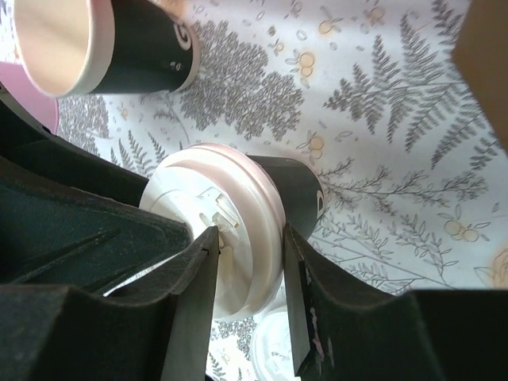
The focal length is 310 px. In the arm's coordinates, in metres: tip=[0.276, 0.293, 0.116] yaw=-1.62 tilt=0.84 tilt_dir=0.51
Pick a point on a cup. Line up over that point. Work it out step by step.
Cup: pixel (131, 61)
Where the gripper would land: (251, 234)
Error right in the picture ≈ -0.107 m
Error up in the picture ≈ 0.095 m
Picture right, in the arm's axes = (cos(yaw), sin(yaw)) = (cos(-1.62), sin(-1.62)) = (-0.049, -0.999)
Picture up, in the arm's axes = (-sin(yaw), cos(yaw)) = (0.999, -0.049)
Move = error right × picture right + error up × picture up = -0.107 × (-0.049, -0.999) + 0.095 × (0.999, -0.049) = (0.100, 0.102) m
Goal = tip + move = (0.276, 0.293) + (0.100, 0.102) = (0.376, 0.395) m
Length of the move = √(0.100² + 0.102²) = 0.143 m
Lined up before moving (within 0.02 m)? 0.143 ≥ 0.02, so no
